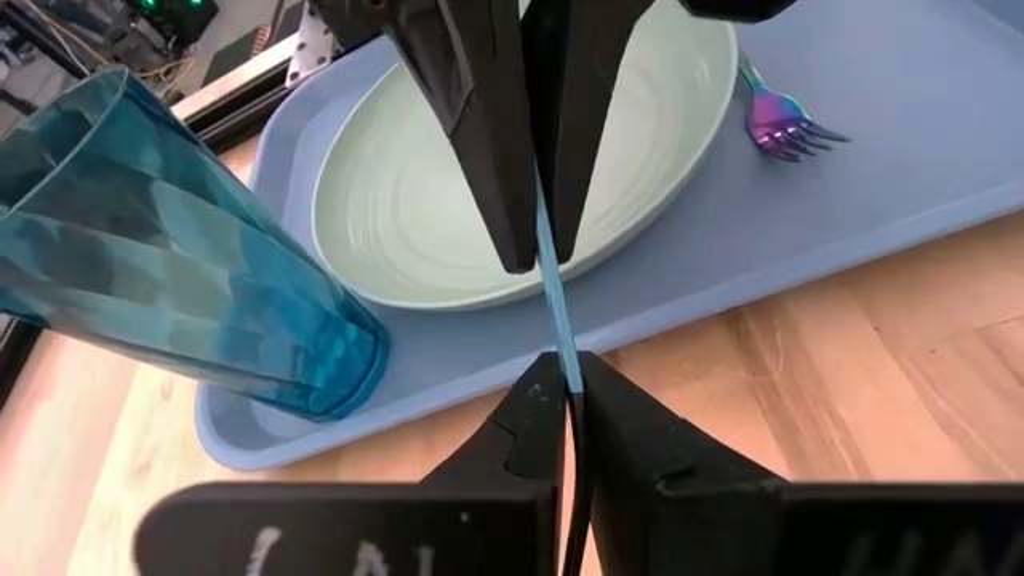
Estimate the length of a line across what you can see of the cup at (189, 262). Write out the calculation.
True size ≈ 7.4 cm
Opposite edges: (107, 345), (255, 197)
Apparent size = √((255 − 107)² + (345 − 197)²) = 209 px
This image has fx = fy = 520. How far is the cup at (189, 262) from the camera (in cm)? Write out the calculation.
Distance = focal length × true size ÷ apparent size = 520 × 7.4 ÷ 209 = 18.4 cm
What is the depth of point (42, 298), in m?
0.156
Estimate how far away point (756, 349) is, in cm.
19.6
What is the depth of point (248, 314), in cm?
20.4
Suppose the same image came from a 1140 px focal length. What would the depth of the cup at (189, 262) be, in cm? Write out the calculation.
Distance = focal length × true size ÷ apparent size = 1140 × 7.4 ÷ 209 = 40.4 cm
